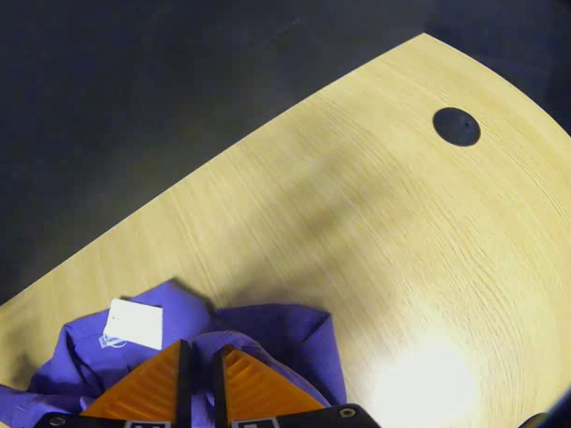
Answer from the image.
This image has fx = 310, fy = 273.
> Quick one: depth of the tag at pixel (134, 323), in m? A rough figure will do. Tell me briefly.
The tag at pixel (134, 323) sits about 0.25m away.
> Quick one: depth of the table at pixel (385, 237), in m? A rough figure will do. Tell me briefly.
I'd estimate 0.25m.
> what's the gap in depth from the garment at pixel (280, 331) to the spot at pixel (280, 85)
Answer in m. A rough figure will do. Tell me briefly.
Something like 0.05m.
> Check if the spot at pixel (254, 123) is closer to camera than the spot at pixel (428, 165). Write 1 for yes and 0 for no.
0
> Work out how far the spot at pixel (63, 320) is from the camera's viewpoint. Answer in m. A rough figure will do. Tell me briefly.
Maybe 0.28m.
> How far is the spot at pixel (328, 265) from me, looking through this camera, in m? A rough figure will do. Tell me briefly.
Depth: 0.26m.
